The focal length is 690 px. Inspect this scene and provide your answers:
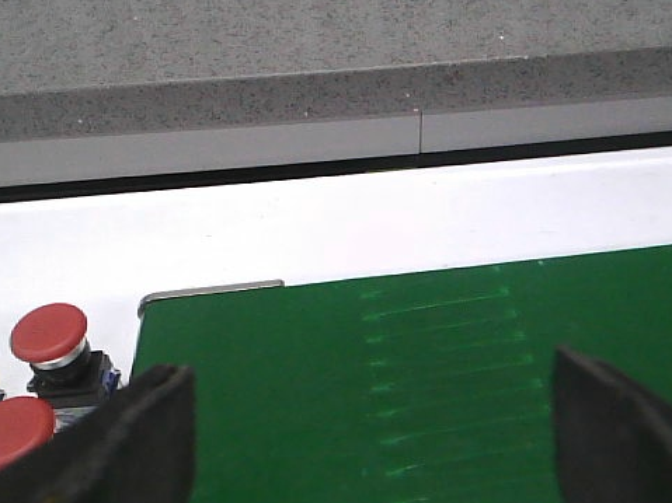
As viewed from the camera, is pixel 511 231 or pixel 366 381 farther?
pixel 511 231

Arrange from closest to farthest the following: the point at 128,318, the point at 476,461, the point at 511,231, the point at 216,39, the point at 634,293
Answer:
the point at 476,461 → the point at 634,293 → the point at 128,318 → the point at 511,231 → the point at 216,39

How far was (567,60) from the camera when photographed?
49.5 centimetres

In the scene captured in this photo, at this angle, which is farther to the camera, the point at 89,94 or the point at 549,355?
the point at 89,94

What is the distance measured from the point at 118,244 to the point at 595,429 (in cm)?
46.8

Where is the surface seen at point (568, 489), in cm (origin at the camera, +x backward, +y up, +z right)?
(-10.5, -3.7, 3.6)

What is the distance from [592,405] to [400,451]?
0.216 metres

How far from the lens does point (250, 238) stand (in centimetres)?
51.5

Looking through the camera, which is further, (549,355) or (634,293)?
(634,293)

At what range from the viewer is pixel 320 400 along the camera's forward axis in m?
0.327

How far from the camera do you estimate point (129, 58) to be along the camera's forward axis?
52.7cm

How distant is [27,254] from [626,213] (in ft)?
1.453

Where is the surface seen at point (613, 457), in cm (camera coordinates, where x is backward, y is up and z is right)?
(-9.2, -2.8, 3.8)

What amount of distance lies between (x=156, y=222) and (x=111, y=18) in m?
0.181

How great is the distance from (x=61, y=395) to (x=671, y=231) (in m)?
0.413

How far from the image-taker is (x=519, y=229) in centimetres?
50.0

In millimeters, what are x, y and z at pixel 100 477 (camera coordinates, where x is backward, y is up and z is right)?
(-81, -26, -27)

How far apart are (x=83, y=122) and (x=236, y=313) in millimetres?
239

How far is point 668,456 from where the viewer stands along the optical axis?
0.080 m

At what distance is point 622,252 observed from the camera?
1.252ft

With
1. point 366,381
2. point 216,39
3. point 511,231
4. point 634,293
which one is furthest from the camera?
point 216,39

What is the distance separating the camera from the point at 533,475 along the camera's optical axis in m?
0.290

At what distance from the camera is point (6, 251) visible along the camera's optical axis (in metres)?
0.523
